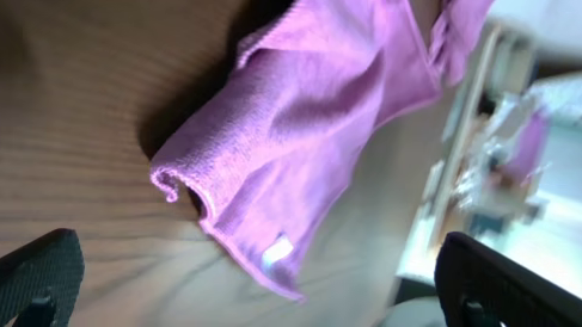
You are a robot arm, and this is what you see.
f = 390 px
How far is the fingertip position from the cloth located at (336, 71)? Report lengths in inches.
9.4 in

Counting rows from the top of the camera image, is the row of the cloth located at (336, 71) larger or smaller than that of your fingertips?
smaller

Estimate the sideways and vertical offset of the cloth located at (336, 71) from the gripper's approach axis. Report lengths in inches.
right by 2.6 in; down by 1.4 in

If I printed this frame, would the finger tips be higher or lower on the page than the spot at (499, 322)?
higher

